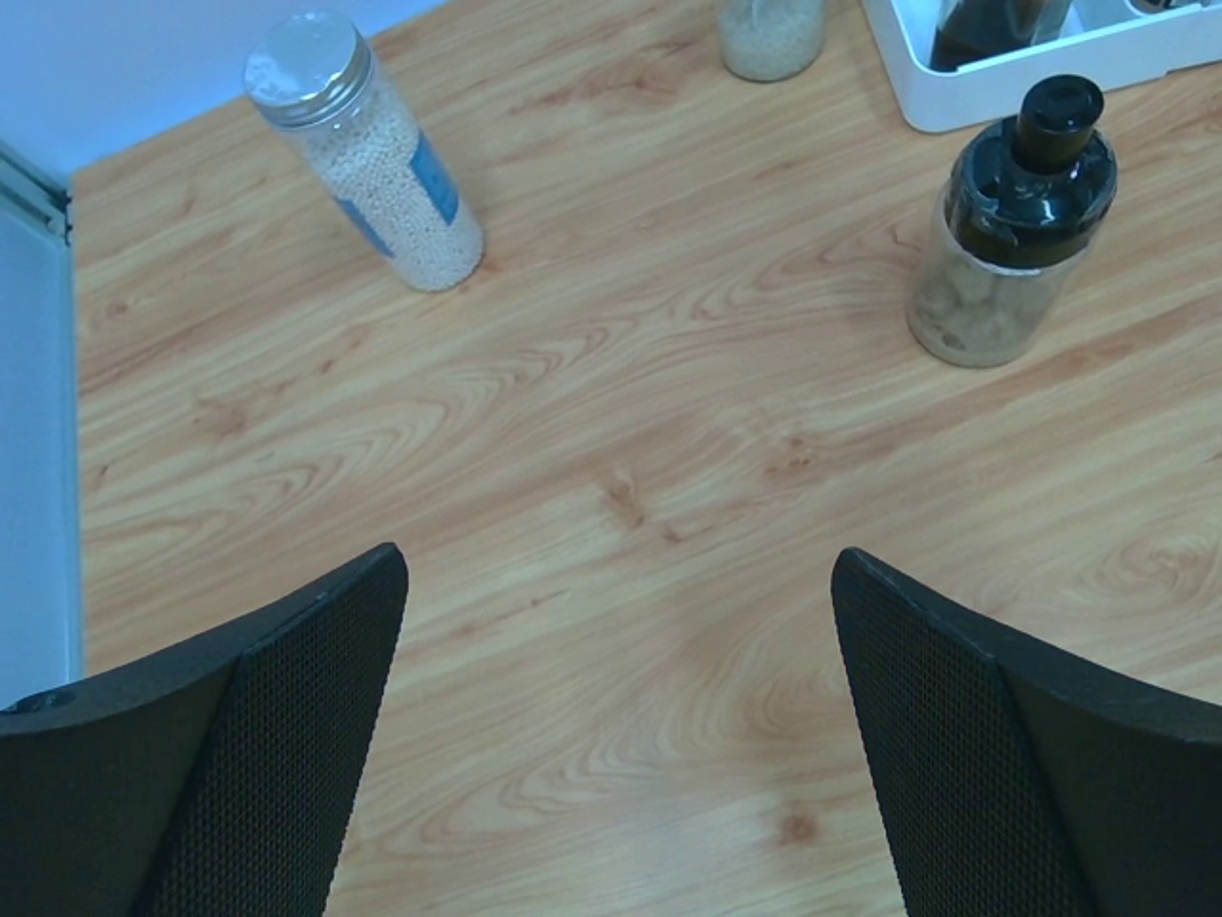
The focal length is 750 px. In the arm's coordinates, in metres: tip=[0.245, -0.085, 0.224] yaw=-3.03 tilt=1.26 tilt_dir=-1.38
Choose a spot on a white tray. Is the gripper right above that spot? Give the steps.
White tray: at (1117, 46)
Where the gripper would land: (728, 680)
Error right in the picture ≈ 0.215 m
Error up in the picture ≈ 0.305 m
Picture right, in the arm's axes = (cos(yaw), sin(yaw)) = (cos(-3.03), sin(-3.03)) = (-0.994, -0.111)
Picture up, in the arm's axes = (-sin(yaw), cos(yaw)) = (0.111, -0.994)
Move = error right * picture right + error up * picture up = 0.215 * (-0.994, -0.111) + 0.305 * (0.111, -0.994) = (-0.180, -0.327) m
New position = tip + move = (0.245, -0.085) + (-0.180, -0.327) = (0.065, -0.412) m
Length of the move = sqrt((-0.180)^2 + (-0.327)^2) = 0.373 m
Lined up (within 0.02 m)? 0.373 >= 0.02, so no
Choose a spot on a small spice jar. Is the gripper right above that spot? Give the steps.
Small spice jar: at (770, 37)
Where the gripper would land: (728, 680)
Error right in the picture ≈ 0.044 m
Error up in the picture ≈ 0.356 m
Picture right, in the arm's axes = (cos(yaw), sin(yaw)) = (cos(-3.03), sin(-3.03)) = (-0.994, -0.111)
Picture up, in the arm's axes = (-sin(yaw), cos(yaw)) = (0.111, -0.994)
Move = error right * picture right + error up * picture up = 0.044 * (-0.994, -0.111) + 0.356 * (0.111, -0.994) = (-0.004, -0.359) m
New position = tip + move = (0.245, -0.085) + (-0.004, -0.359) = (0.241, -0.444) m
Length of the move = sqrt((-0.004)^2 + (-0.359)^2) = 0.359 m
Lined up (within 0.02 m)? 0.359 >= 0.02, so no
